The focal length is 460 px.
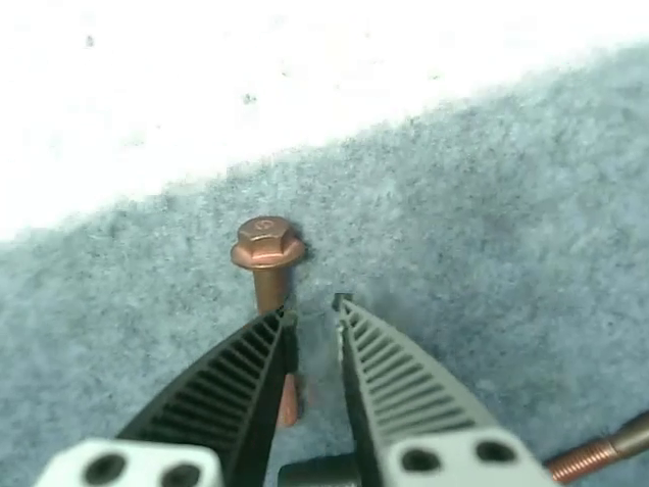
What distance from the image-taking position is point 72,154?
5.30 inches

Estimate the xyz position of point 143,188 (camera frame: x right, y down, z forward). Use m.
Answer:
(-0.054, -0.016, 0.137)

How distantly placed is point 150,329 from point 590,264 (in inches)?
5.52

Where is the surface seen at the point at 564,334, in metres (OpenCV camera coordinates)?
(0.076, 0.029, 0.147)

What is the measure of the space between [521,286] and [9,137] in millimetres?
159

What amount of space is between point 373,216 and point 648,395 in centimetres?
11.2

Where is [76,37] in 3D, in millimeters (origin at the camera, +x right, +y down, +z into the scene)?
(-67, -55, 124)

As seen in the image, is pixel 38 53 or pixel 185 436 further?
pixel 38 53

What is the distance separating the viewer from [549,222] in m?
0.135

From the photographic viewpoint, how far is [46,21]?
0.123 m

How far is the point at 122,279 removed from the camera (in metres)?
0.148

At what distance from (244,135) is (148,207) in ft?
0.122

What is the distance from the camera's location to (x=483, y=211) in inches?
5.30

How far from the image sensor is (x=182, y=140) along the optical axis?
5.19 inches

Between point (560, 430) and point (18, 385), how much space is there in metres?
0.191

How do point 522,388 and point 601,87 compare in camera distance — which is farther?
point 522,388

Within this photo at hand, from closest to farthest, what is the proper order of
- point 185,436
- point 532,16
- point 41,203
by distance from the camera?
point 185,436, point 532,16, point 41,203

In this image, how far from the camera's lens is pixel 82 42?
0.124 meters

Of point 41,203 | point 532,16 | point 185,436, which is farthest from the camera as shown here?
point 41,203

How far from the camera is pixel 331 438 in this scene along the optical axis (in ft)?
0.543

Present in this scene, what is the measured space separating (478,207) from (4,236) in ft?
0.478

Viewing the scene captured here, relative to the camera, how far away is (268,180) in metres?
0.135

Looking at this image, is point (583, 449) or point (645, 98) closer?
point (645, 98)
